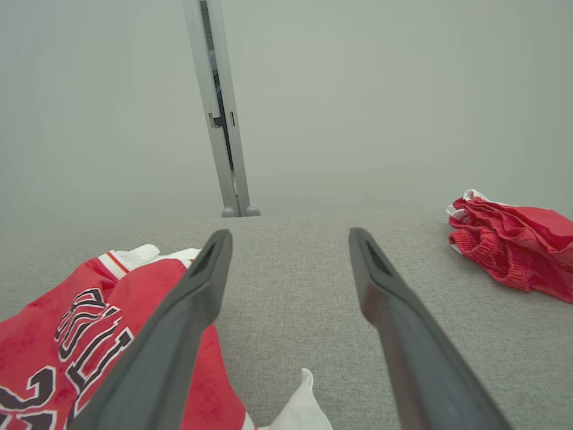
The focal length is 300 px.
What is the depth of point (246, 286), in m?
0.316
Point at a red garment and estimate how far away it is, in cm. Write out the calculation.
Position in the image: (538, 252)
Endpoints: (547, 293), (567, 219)
Span in the image = sqrt((567 - 547)**2 + (293 - 219)**2) = 77 px
Real span ~ 7.2 cm
Distance from the camera = focal length * real span / span in the image = 300 * 7.2 / 77 = 28.1 cm
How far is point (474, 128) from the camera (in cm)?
71.4
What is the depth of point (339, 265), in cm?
33.8
